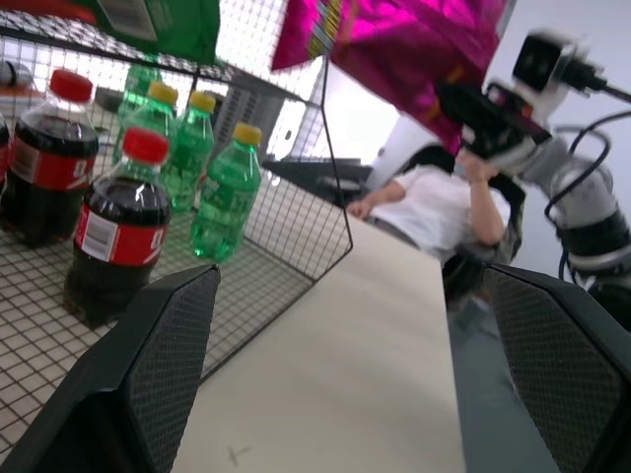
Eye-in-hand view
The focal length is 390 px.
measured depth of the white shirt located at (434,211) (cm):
139.6
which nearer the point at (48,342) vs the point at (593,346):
point at (593,346)
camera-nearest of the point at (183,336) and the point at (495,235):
point at (183,336)
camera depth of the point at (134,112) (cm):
39.4
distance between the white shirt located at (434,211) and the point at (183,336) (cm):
139.9
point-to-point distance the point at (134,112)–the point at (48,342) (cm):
23.8
